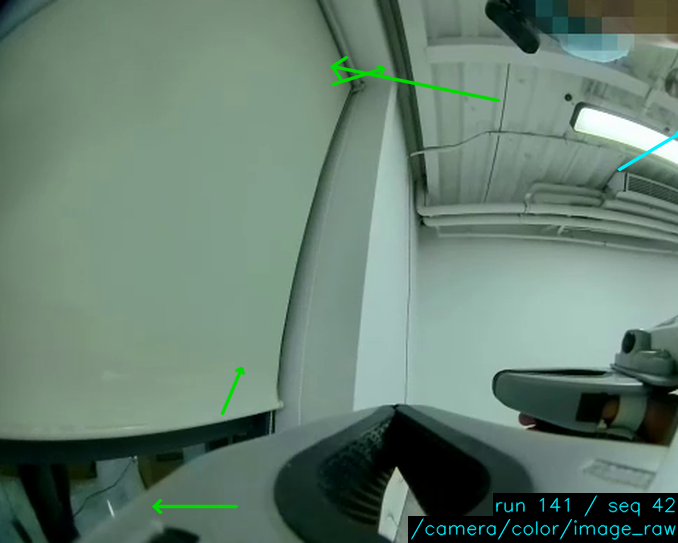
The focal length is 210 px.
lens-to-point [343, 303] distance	0.53 metres
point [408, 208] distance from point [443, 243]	0.89 metres
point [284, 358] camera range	0.54 metres
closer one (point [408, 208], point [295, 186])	point [295, 186]
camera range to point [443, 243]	1.93 metres
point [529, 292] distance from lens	1.43 metres
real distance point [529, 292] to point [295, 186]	2.03 metres
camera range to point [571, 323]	1.14 metres
